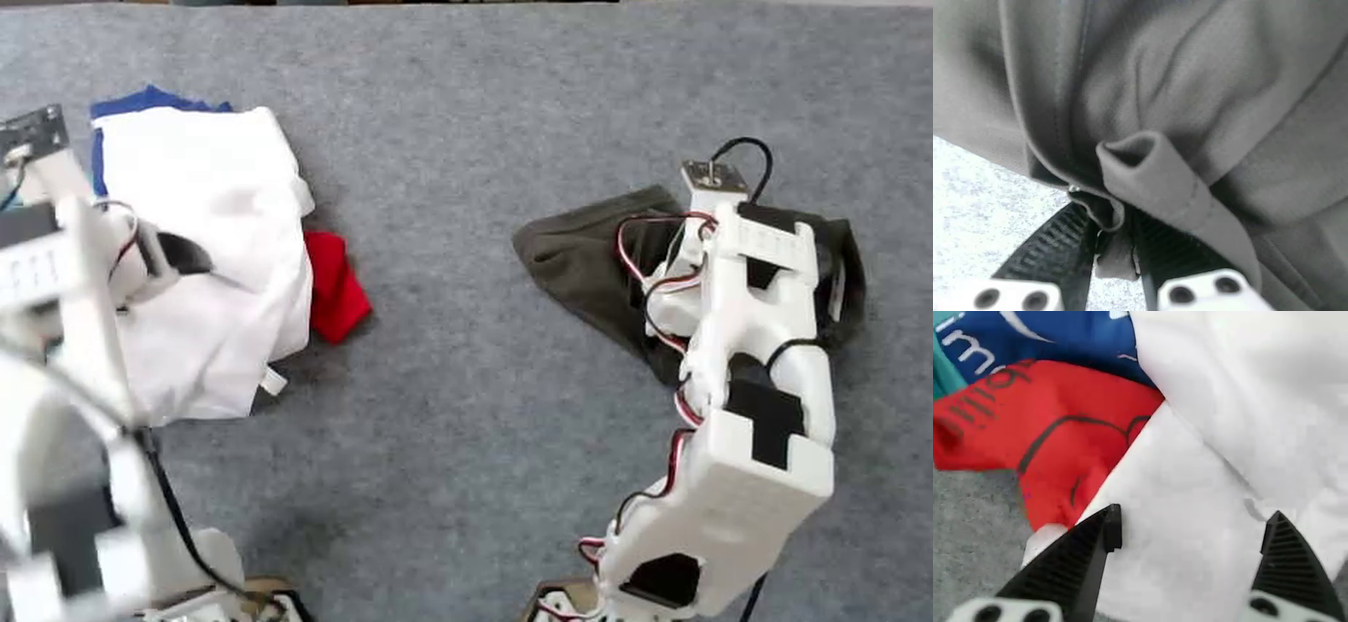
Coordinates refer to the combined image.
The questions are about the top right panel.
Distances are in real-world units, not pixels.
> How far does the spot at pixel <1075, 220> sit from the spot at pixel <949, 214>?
~6.9cm
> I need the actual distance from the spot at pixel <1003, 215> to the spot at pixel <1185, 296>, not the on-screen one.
~9.1cm
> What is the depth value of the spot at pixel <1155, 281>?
~8.1cm
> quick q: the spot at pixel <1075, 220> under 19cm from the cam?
Yes
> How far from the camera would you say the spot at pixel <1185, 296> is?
~7.5cm
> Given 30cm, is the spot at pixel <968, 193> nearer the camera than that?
Yes
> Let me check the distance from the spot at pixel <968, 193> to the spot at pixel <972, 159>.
~2.0cm
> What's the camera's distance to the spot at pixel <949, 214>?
~13.3cm
